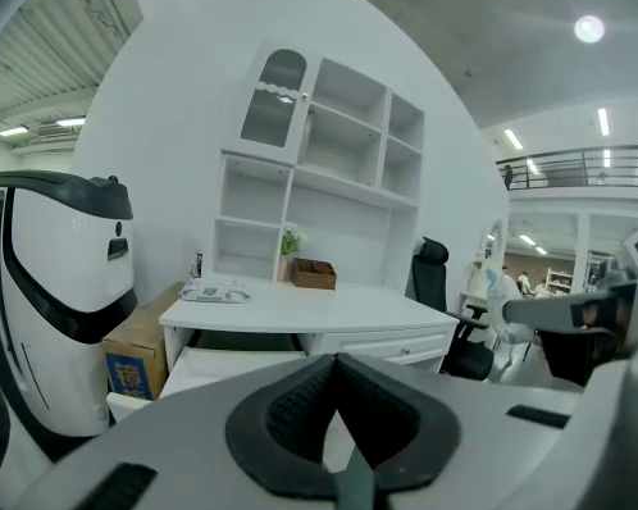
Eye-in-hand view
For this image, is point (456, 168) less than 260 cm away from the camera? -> yes
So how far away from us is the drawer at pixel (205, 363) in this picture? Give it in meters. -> approximately 0.450 m
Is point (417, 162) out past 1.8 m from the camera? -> no
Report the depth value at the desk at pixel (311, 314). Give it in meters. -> approximately 0.549 m
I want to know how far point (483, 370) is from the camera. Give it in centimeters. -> approximately 75.1 cm
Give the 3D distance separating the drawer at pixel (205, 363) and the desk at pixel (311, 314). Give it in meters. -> approximately 0.332 m
